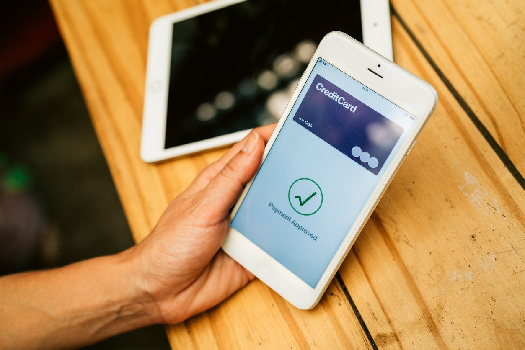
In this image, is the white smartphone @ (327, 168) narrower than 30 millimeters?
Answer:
No.
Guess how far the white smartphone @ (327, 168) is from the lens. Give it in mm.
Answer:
274 millimeters.
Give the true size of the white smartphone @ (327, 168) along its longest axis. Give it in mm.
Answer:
153 millimeters.
